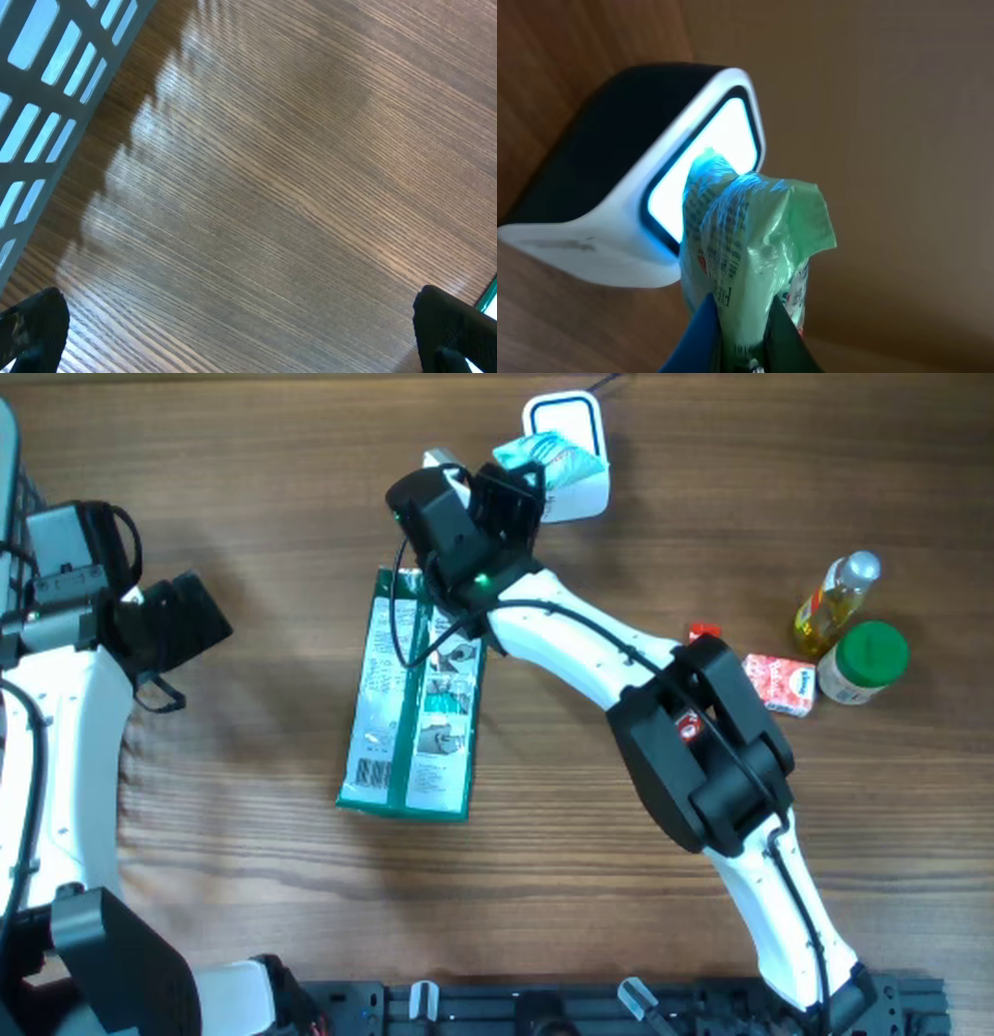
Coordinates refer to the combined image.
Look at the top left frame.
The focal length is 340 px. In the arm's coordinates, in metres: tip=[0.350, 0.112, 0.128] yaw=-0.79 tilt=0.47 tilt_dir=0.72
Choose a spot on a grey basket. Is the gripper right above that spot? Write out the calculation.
Grey basket: at (4, 93)
Going straight down, the gripper lands at: (234, 238)
Offset right in the image ≈ -0.095 m
Offset up in the image ≈ 0.072 m
Image right, in the arm's axes = (cos(yaw), sin(yaw)) = (cos(-0.79), sin(-0.79)) = (0.704, -0.710)
Image up, in the arm's axes = (-sin(yaw), cos(yaw)) = (0.710, 0.704)
Move = offset right · image right + offset up · image up = -0.095 · (0.704, -0.710) + 0.072 · (0.710, 0.704) = (-0.016, 0.118) m
Target = tip + move = (0.350, 0.112) + (-0.016, 0.118) = (0.334, 0.230) m
Distance to move = √((-0.016)² + 0.118²) = 0.119 m
Lined up (within 0.02 m)? 0.119 ≥ 0.02, so no
